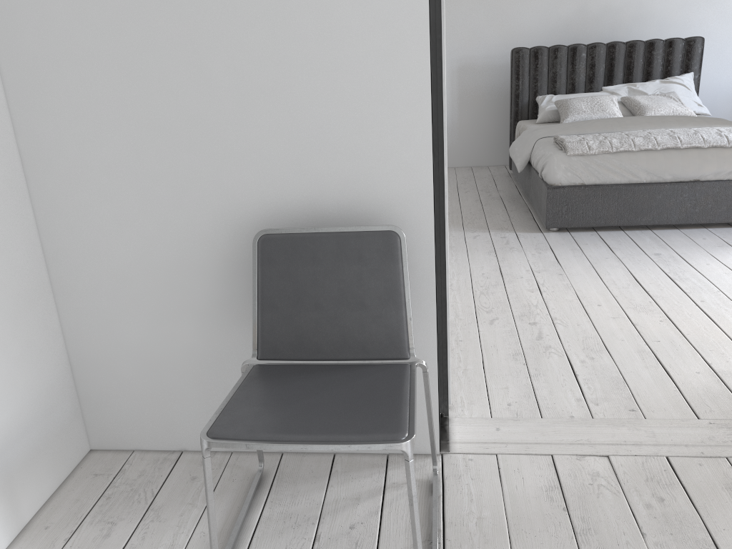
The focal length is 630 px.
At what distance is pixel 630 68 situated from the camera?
18.8ft

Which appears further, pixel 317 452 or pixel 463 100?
pixel 463 100

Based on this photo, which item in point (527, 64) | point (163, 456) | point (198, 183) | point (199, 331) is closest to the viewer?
point (198, 183)

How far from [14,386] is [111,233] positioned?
510mm

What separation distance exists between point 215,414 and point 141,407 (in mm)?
727

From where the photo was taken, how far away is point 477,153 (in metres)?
6.62

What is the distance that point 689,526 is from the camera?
168 centimetres

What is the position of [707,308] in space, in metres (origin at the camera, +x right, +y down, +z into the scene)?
(1.60, 0.17, 2.98)

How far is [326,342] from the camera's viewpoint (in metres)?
1.74

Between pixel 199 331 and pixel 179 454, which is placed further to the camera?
pixel 179 454

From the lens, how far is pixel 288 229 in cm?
172

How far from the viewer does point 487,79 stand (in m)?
6.36

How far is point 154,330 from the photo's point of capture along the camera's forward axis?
200 cm

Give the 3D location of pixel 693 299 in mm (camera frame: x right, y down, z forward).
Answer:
(1592, 134, 3079)

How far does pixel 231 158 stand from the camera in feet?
5.86

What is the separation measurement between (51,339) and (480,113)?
209 inches

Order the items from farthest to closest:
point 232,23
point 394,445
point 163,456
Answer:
point 163,456 → point 232,23 → point 394,445

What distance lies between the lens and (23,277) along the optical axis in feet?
6.07

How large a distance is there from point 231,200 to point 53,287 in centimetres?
66

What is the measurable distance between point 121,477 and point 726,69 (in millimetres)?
6444

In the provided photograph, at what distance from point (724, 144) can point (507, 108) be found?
108 inches

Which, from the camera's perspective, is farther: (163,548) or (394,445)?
(163,548)

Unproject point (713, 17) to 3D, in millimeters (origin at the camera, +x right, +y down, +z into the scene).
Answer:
(3273, -2398, 5966)
